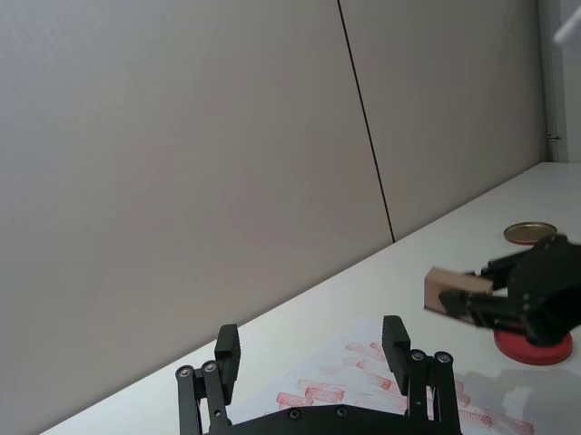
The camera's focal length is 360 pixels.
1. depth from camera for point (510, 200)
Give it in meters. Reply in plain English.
Relative to the camera, point (510, 200) sits at a depth of 0.664 m.
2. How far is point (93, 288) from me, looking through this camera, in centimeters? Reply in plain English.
Relative to the camera, point (93, 288) sits at a depth of 42.2 cm.
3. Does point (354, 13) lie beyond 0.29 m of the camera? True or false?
true
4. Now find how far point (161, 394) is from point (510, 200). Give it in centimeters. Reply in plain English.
Straight-line distance, point (510, 200) to point (161, 394): 65.6 cm.
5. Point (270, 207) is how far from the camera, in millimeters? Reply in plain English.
Relative to the camera, point (270, 207) sits at a depth of 518 mm.
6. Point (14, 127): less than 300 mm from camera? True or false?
false
